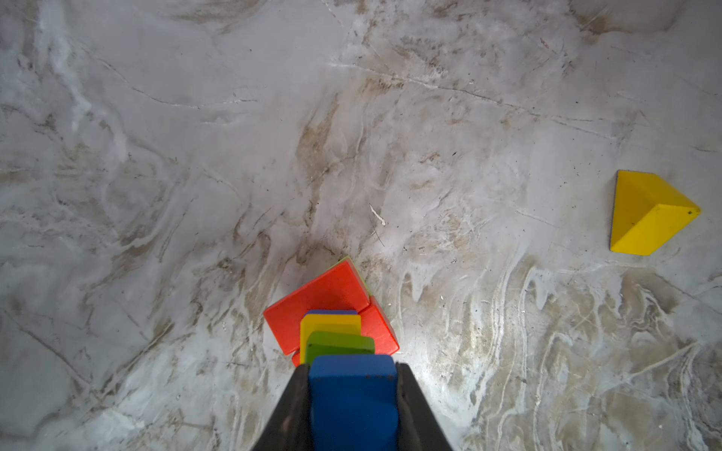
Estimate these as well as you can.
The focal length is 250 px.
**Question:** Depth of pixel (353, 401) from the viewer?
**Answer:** 3.2 inches.

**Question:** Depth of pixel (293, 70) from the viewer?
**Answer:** 7.9 inches.

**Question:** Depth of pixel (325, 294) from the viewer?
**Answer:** 6.0 inches.

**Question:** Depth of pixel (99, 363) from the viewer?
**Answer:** 8.0 inches.

